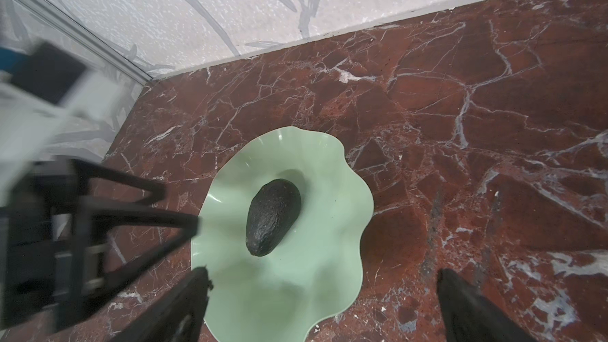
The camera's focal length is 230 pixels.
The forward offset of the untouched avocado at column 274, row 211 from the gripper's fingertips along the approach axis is 14.9 cm.
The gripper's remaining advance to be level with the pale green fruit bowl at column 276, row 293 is 10.5 cm.
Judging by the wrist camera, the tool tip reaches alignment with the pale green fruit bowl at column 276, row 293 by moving down.
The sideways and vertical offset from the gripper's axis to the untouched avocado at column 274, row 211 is 5.0 cm left and 9.7 cm down.
